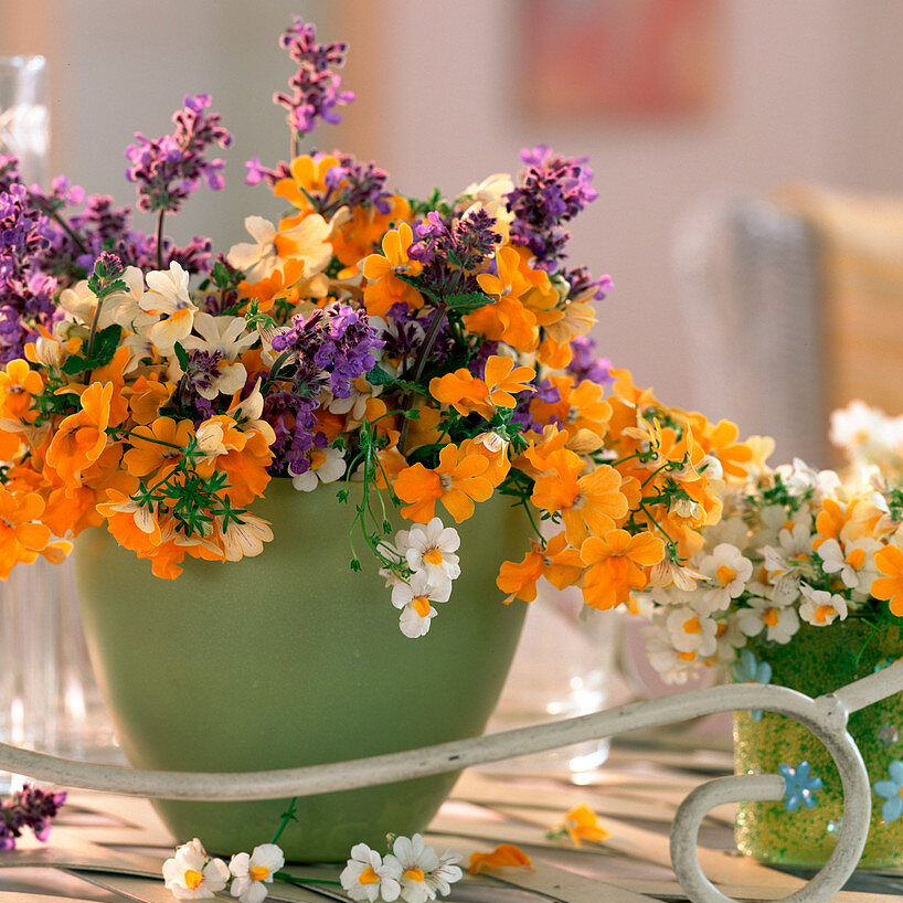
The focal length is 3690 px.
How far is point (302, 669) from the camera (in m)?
1.07
